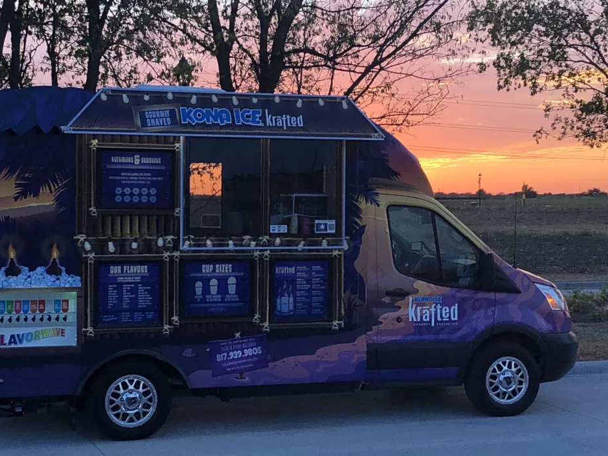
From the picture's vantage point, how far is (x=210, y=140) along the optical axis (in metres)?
5.83

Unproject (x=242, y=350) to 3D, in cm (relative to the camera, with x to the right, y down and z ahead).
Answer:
(-54, 107, 591)

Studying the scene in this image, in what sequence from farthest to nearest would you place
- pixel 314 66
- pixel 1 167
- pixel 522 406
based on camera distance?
pixel 314 66 > pixel 522 406 > pixel 1 167

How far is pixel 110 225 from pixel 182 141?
3.06ft

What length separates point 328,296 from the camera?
610 centimetres

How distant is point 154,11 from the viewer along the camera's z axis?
30.1 feet

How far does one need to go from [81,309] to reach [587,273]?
1933cm

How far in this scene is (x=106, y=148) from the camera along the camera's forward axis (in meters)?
5.60

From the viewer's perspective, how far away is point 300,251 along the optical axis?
605 cm

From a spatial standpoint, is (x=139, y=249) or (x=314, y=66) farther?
(x=314, y=66)

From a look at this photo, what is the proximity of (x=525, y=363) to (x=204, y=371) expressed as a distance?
10.2ft

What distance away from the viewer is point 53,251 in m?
5.51

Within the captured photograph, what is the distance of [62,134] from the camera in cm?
549

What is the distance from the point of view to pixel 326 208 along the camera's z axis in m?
6.10

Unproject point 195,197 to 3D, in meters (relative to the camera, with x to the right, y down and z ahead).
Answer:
(-0.92, -0.26, 5.78)

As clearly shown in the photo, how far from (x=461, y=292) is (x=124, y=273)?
312cm

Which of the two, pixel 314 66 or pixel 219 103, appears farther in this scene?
pixel 314 66

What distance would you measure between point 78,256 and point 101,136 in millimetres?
1010

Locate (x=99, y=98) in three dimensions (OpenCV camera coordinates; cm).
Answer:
(-169, -107, 558)

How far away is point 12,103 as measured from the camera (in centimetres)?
548

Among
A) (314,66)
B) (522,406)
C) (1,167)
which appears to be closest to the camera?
(1,167)

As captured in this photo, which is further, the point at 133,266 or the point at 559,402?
the point at 559,402

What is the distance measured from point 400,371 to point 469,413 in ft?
3.53
